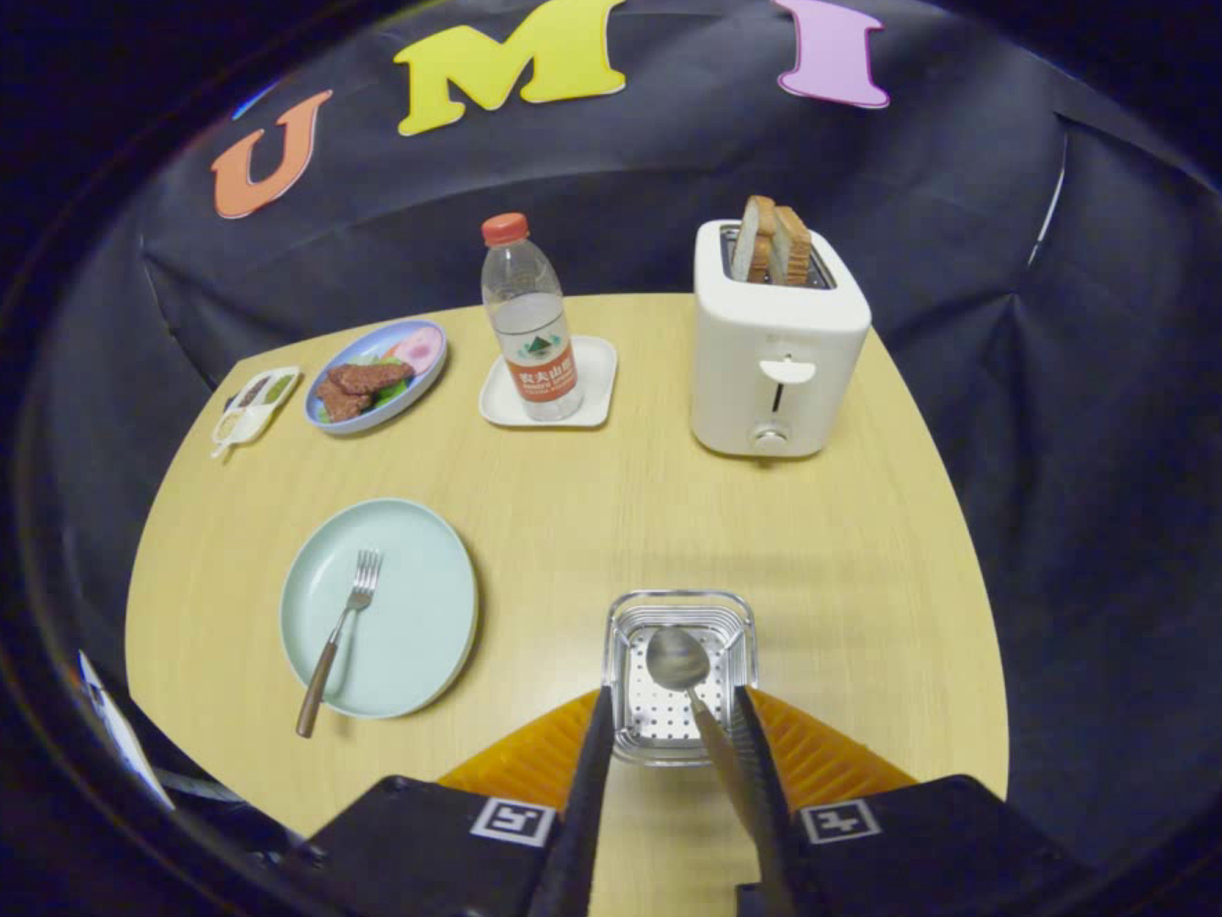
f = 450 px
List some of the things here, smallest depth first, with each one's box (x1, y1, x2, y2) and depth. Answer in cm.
1. metal spoon: [646, 627, 756, 837], 25.8 cm
2. white toaster: [691, 221, 871, 456], 27.7 cm
3. plastic water bottle: [481, 213, 583, 422], 27.9 cm
4. bread slice: [770, 206, 811, 286], 28.0 cm
5. light blue plate: [279, 499, 478, 718], 28.1 cm
6. bread slice: [728, 195, 778, 282], 29.8 cm
7. brown meat piece: [329, 362, 413, 396], 41.0 cm
8. white square plate: [478, 335, 618, 429], 46.6 cm
9. blue oval plate: [304, 319, 448, 436], 47.9 cm

